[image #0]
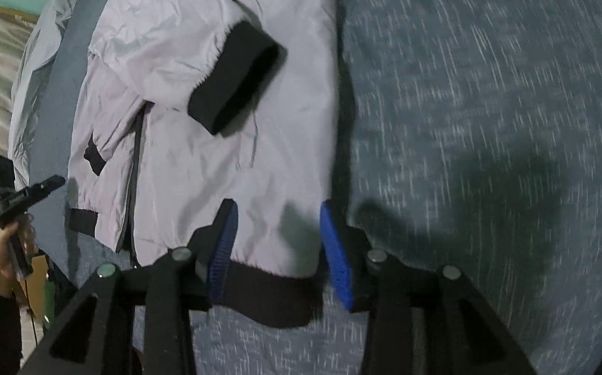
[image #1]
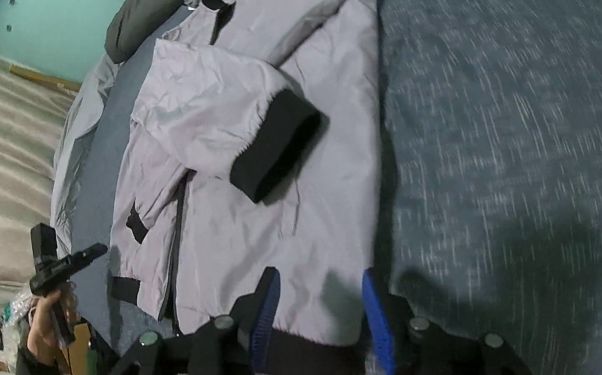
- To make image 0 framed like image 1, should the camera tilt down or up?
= up
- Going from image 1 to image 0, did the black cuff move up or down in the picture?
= up
